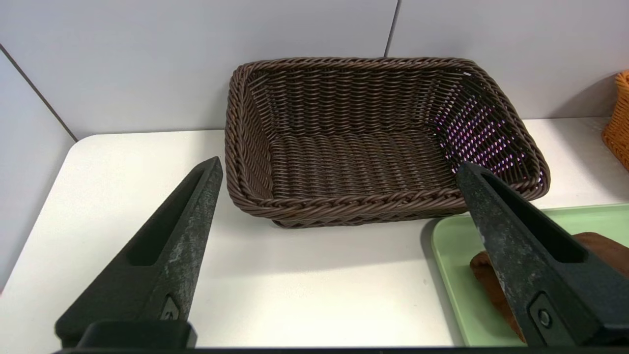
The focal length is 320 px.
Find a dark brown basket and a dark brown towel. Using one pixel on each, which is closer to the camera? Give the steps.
Dark brown basket: at (355, 131), depth ~ 42.6 cm
Dark brown towel: at (612, 252), depth ~ 27.9 cm
Comparison: 27.9 < 42.6
Closer: dark brown towel
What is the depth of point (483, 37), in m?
0.363
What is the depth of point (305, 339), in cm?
28.5
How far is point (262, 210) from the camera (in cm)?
25.2
